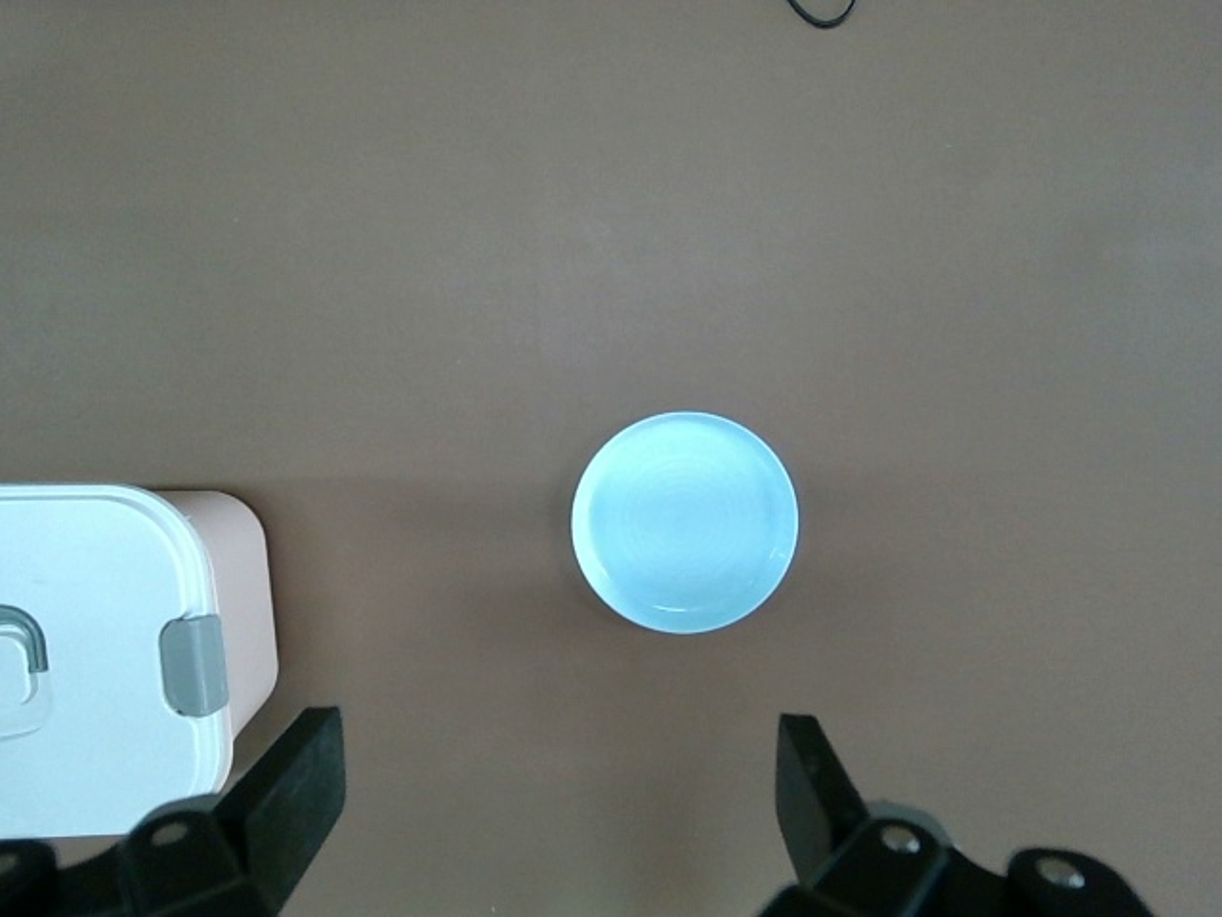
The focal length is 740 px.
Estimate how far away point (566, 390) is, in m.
0.607
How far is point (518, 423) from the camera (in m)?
0.611
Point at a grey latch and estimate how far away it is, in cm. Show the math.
Position in the image: (191, 663)
Edge pixels: (187, 615), (198, 716)
Span in the image = √((198 - 187)² + (716 - 615)²) = 102 px
Real span ≈ 6.7 cm
Distance = focal length · real span / span in the image = 740 · 6.7 / 102 = 48.6 cm
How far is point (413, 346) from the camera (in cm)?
60.4
